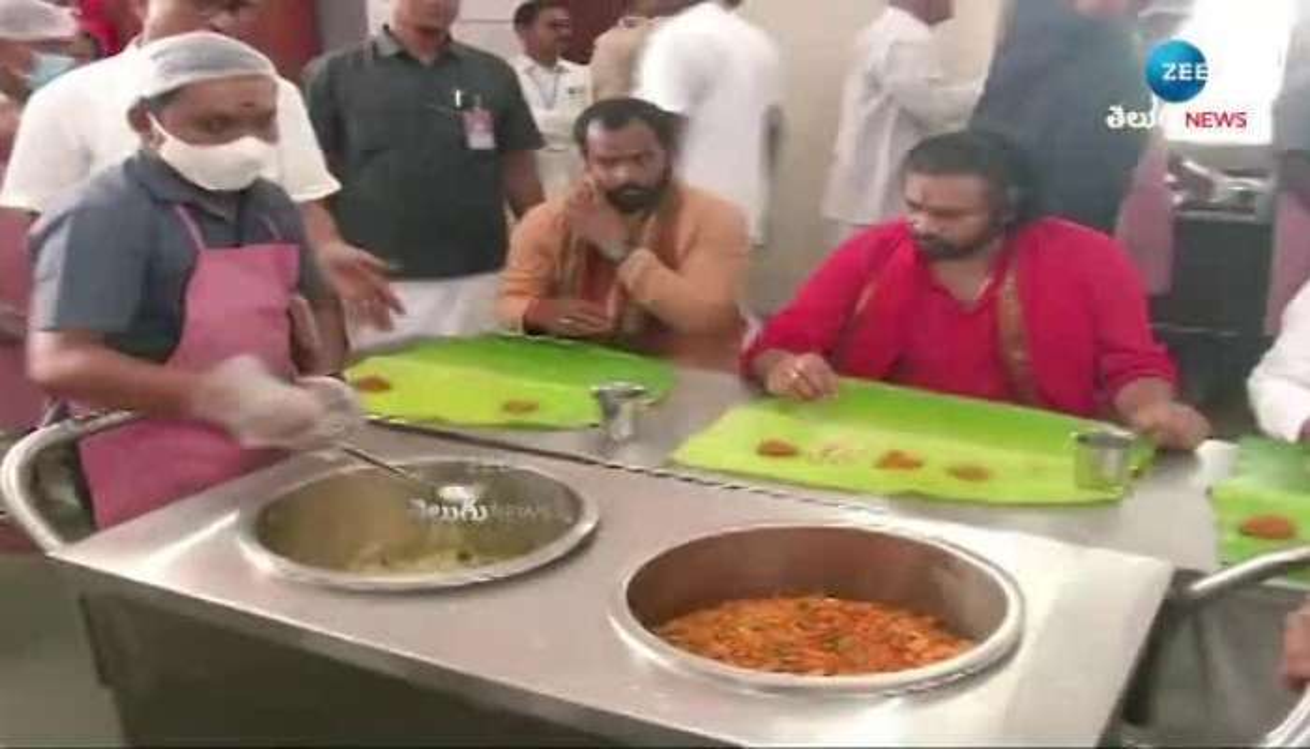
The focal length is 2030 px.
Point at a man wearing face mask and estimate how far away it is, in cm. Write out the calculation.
Pixel: (186, 291)
Opposite edges: (178, 497), (201, 32)
Span in pixels = sqrt((201 - 178)**2 + (497 - 32)**2) = 466 px
Real span ~ 76.4 cm
Distance = focal length * real span / span in pixels = 2030 * 76.4 / 466 = 332.8 cm
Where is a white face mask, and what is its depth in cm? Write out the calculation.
Pixel: (218, 161)
Opposite edges: (160, 154), (272, 167)
Span in pixels = sqrt((272 - 160)**2 + (167 - 154)**2) = 113 px
Real span ~ 18.6 cm
Distance = focal length * real span / span in pixels = 2030 * 18.6 / 113 = 334.1 cm
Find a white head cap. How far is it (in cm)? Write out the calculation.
Pixel: (199, 62)
Opposite edges: (146, 68), (272, 60)
Span in pixels = sqrt((272 - 146)**2 + (68 - 60)**2) = 126 px
Real span ~ 20.7 cm
Distance = focal length * real span / span in pixels = 2030 * 20.7 / 126 = 333.5 cm
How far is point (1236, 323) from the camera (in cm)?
442.7
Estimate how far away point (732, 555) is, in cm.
290.6
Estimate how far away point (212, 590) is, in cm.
274.2
